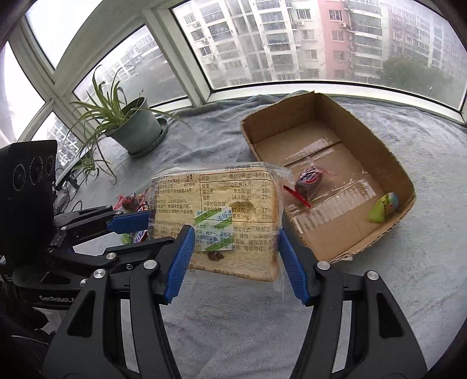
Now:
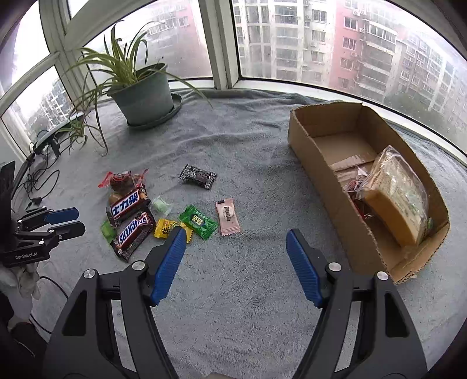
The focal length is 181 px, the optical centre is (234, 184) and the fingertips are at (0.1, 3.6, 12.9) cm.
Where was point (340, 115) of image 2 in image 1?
[296, 108]
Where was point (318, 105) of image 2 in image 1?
[272, 106]
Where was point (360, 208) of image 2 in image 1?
[306, 199]
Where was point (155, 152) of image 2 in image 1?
[152, 175]
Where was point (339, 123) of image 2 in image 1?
[297, 116]
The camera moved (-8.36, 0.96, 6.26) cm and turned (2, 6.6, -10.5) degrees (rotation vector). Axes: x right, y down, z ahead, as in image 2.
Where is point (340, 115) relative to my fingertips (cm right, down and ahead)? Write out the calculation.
Match in image 1: (296, 108)
Lens distortion: too large to triangulate
Depth ≈ 25.1 cm
Right of the camera ≈ 17.9 cm
Down from the camera ≈ -11.7 cm
Offset = (right, down, depth) − fingertips = (17.9, -11.7, 25.1) − (0.1, 3.6, 12.9) = (17.8, -15.3, 12.2) cm
Would closing now pinch that exact spot? no
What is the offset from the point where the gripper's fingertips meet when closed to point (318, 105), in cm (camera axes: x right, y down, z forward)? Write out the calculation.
Match in image 1: (272, 106)
Lens distortion: too large to triangulate
Depth ≈ 23.3 cm
Right of the camera ≈ 12.7 cm
Down from the camera ≈ -11.9 cm
Offset = (right, down, depth) − fingertips = (12.7, -11.9, 23.3) − (0.1, 3.6, 12.9) = (12.6, -15.5, 10.4) cm
Would closing now pinch that exact spot? no
